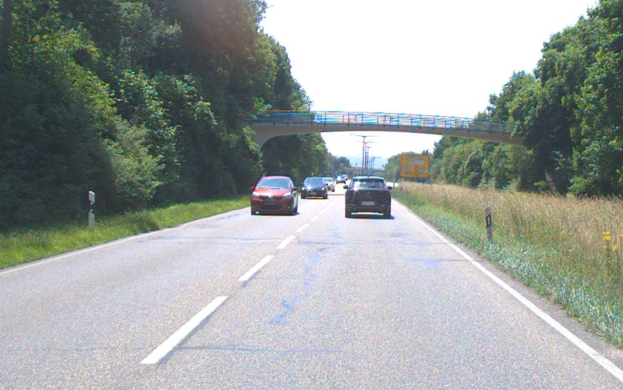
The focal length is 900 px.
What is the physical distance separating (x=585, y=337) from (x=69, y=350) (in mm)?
4781

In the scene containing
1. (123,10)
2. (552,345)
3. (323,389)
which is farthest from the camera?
(123,10)

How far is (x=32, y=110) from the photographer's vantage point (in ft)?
90.4

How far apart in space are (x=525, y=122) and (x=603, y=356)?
6849 centimetres

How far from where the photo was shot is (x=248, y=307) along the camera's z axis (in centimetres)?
1051

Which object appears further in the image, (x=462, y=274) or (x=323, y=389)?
(x=462, y=274)

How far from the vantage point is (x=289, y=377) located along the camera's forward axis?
22.7 ft

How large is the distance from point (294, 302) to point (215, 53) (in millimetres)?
46052

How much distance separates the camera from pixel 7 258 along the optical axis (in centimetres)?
1533

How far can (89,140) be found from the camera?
1216 inches

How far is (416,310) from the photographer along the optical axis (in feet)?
34.0

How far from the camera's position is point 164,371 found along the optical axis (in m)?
7.21

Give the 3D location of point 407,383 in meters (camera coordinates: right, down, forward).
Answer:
(0.71, 1.34, 6.70)

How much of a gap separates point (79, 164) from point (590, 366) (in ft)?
75.5

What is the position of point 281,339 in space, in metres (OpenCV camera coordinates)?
(-0.27, 1.29, 8.52)

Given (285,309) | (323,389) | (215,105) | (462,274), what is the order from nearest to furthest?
(323,389), (285,309), (462,274), (215,105)

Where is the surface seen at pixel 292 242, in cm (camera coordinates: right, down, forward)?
(-42, 104, 2096)

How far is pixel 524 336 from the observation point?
862 cm

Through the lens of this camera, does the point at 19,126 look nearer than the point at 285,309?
No

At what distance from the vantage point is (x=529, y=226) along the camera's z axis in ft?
73.9

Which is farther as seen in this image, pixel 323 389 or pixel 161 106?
pixel 161 106

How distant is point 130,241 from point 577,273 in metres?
10.8

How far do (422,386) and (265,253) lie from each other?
11405 millimetres
